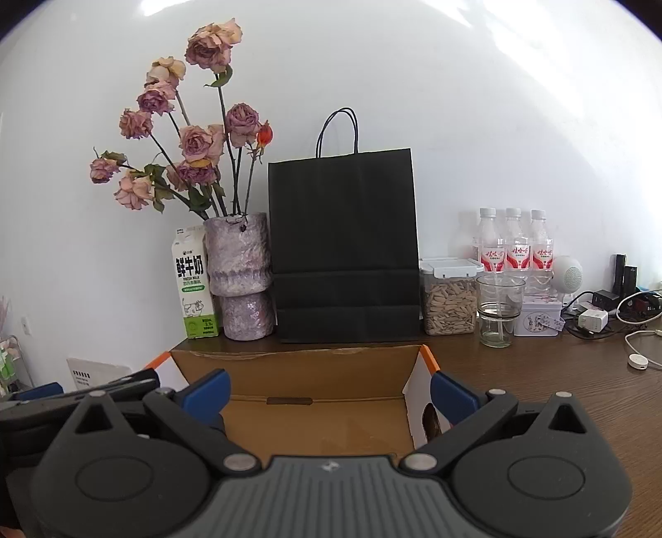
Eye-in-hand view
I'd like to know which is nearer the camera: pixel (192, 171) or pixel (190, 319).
That's pixel (192, 171).

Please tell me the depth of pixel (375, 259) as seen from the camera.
I'd say 51.5 cm.

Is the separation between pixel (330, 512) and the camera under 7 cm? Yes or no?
yes

